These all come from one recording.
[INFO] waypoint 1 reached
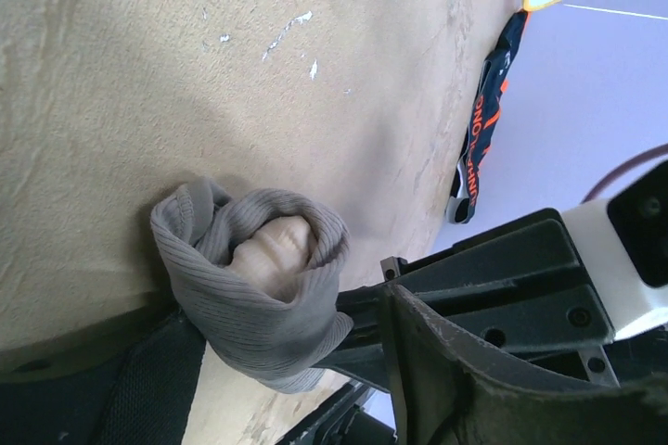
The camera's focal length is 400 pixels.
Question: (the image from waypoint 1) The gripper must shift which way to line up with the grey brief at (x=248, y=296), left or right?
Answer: left

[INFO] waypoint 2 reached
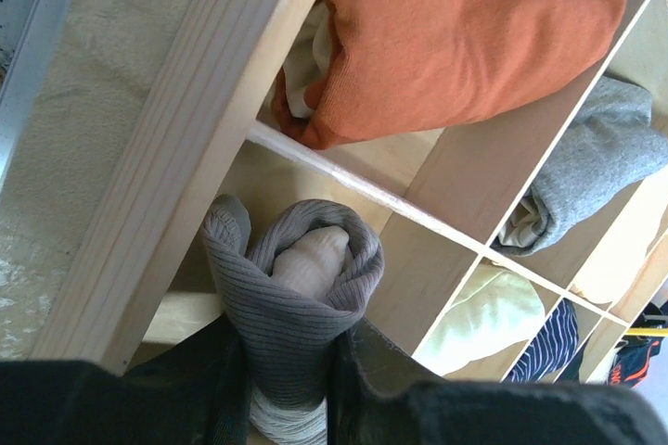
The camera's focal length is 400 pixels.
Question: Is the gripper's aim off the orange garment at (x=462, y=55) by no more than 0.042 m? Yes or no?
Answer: No

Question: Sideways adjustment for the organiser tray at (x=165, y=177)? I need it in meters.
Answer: 0.024 left

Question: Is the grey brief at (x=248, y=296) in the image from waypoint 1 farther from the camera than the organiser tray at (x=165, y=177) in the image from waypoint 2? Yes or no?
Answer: Yes

